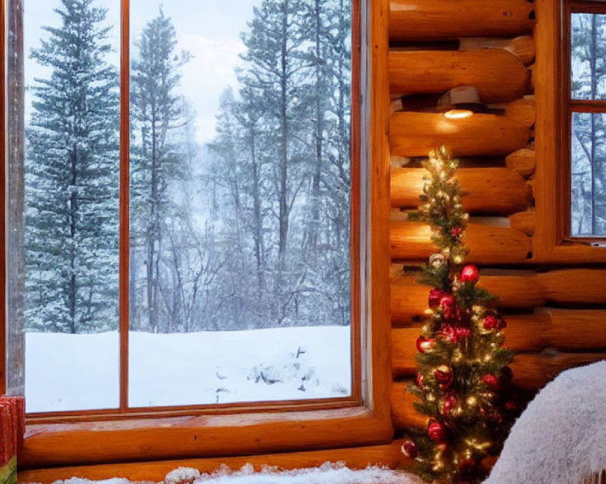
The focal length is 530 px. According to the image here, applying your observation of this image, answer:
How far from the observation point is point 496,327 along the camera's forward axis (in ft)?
9.74

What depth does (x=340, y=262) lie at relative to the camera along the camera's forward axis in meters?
3.41

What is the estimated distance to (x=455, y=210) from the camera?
119 inches

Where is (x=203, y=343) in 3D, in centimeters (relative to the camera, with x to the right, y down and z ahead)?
(-62, 63, 331)

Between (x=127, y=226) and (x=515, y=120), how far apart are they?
2.50 meters

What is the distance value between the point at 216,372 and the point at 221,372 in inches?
1.2

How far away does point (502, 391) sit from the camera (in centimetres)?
310

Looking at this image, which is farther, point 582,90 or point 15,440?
point 582,90

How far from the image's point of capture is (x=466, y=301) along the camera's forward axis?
9.73ft

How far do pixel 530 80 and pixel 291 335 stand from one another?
7.26 ft

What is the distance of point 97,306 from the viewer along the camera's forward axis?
321 cm

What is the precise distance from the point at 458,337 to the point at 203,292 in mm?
1537

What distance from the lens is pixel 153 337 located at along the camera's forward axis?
10.7 ft

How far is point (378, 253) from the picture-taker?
324 cm

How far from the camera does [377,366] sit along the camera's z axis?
3.24 meters

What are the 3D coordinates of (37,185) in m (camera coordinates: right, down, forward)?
(-1.59, -0.34, 3.17)

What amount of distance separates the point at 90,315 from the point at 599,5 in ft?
12.6

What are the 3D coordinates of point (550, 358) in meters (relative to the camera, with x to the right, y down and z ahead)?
(1.56, 0.73, 3.36)

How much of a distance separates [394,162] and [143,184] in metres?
1.56
